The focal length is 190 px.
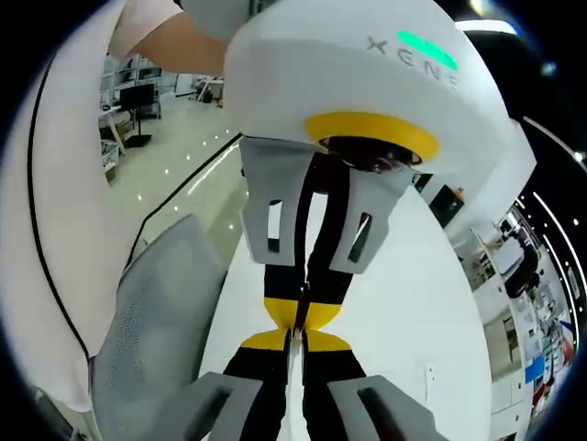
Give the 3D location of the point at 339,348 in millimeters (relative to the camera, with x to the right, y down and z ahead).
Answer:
(23, 57, 84)

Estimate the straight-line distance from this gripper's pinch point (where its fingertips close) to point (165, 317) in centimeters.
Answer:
27.4

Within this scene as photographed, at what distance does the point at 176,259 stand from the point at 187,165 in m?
2.427

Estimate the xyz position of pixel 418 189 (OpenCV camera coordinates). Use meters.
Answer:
(2.279, -0.840, 2.959)

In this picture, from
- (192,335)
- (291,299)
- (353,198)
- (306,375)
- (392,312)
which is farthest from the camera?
(392,312)

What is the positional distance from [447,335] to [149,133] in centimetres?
440.3

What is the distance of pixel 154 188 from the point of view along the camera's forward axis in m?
1.724

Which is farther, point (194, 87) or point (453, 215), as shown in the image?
point (194, 87)

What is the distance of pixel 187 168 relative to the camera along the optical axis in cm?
213.2

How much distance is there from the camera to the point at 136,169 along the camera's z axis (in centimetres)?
180.7

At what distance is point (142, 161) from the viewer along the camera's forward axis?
6.388ft

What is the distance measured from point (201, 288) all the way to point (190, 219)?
0.457ft

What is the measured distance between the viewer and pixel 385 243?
27.43 inches

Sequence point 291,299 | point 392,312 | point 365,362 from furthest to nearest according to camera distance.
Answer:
point 392,312
point 365,362
point 291,299

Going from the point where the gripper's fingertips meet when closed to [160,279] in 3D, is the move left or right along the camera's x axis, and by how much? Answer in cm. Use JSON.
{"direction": "left", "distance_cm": 23.0}

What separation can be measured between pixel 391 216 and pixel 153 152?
3.089m

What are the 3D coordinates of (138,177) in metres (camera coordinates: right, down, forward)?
(-1.926, -0.712, 1.733)

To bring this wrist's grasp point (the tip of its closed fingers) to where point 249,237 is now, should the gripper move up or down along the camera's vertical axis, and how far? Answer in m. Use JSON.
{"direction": "up", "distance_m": 0.054}

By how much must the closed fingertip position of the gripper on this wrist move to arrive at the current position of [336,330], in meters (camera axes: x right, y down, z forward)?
(0.084, 0.161, 0.271)

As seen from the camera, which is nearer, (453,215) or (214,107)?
(453,215)

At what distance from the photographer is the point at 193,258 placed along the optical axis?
1.089ft

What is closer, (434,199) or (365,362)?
(365,362)

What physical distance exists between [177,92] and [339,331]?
6531 millimetres

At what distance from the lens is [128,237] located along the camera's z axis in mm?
1268

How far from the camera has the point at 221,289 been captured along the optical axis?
394mm

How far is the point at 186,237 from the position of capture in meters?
0.309

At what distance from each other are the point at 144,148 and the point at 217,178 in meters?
1.531
